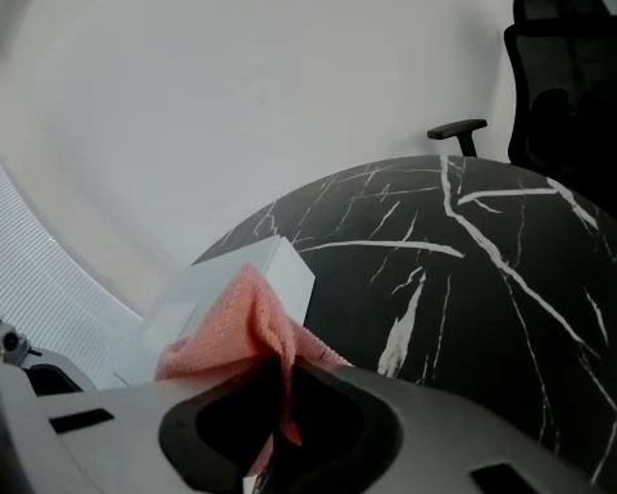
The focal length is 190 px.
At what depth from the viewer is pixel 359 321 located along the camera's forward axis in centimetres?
13.4

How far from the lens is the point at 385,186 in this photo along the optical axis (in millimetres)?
255

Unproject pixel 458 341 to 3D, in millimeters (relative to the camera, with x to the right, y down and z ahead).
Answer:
(86, 52, 88)

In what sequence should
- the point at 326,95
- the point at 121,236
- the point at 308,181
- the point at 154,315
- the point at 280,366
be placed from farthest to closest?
the point at 121,236 > the point at 308,181 > the point at 326,95 > the point at 154,315 > the point at 280,366

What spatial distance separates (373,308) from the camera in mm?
135

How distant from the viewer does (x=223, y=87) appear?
52.9cm

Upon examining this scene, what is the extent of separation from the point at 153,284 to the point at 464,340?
1.342 m

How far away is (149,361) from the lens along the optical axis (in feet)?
0.416

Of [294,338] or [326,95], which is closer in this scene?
[294,338]

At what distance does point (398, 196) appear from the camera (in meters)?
0.222

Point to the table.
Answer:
(485, 271)

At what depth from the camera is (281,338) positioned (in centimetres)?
9.6

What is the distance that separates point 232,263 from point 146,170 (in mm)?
874

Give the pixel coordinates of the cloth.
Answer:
[234, 327]

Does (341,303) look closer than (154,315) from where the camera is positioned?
Yes

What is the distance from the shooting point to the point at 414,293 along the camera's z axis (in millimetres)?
127

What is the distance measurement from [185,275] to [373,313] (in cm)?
23.4

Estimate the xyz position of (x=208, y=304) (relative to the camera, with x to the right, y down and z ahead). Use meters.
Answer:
(-0.085, 0.049, 0.147)

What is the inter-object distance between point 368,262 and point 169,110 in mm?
862
